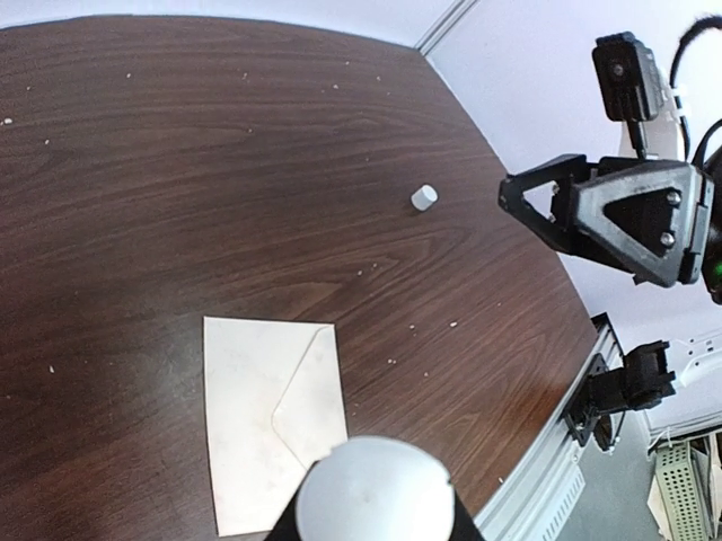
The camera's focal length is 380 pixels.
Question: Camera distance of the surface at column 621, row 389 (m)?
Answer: ~0.457 meters.

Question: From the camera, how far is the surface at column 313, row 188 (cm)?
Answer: ~38.3 centimeters.

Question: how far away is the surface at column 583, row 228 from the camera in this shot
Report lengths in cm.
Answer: ~14.9 centimeters.

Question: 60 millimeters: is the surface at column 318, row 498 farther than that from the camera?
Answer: Yes.

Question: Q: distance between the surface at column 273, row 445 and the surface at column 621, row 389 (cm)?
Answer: ~48.1 centimeters.

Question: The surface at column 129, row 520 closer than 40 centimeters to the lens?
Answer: Yes.

